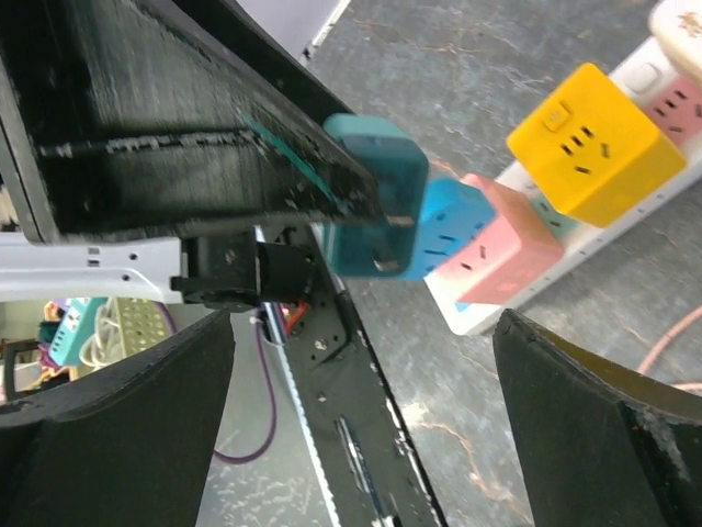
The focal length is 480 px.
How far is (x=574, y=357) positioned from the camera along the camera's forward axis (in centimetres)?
10.0

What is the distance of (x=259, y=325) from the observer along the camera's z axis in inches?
22.88

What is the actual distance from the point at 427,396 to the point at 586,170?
235 mm

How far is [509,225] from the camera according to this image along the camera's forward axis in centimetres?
26.2

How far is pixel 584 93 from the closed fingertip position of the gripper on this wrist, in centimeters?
17.9

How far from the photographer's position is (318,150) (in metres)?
0.120

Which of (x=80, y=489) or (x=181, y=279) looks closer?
(x=80, y=489)

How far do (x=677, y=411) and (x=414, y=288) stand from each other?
13.85 inches

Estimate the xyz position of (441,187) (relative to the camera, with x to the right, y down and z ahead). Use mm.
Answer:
(45, -38, 233)

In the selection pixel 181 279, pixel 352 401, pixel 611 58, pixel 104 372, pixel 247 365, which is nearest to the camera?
pixel 104 372

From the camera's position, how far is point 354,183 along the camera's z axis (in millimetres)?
124

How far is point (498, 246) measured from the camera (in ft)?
0.874

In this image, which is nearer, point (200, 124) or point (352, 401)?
point (200, 124)

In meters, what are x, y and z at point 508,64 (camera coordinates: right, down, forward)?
(0.126, -0.159, 0.373)

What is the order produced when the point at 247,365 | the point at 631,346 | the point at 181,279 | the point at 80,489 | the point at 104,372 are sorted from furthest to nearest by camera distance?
the point at 247,365 → the point at 181,279 → the point at 631,346 → the point at 104,372 → the point at 80,489

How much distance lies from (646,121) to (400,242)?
158 mm

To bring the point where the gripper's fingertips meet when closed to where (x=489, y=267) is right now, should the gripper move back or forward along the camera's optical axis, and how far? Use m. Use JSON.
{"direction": "forward", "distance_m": 0.121}

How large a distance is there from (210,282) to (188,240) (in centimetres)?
4.4

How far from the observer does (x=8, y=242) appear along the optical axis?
0.378m

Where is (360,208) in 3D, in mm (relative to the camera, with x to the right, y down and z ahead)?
(3, -15, 127)

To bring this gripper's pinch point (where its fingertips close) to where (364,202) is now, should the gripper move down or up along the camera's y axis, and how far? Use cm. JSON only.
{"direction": "up", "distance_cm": 3.4}

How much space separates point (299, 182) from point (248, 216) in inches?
0.67

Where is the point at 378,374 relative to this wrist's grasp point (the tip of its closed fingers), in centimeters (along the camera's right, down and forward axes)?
(2.2, 8.7, 29.3)

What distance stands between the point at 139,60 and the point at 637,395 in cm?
12.4

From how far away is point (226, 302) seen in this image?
435 mm

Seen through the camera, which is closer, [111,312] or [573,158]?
[573,158]

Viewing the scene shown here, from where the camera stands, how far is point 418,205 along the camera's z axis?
13.5 cm
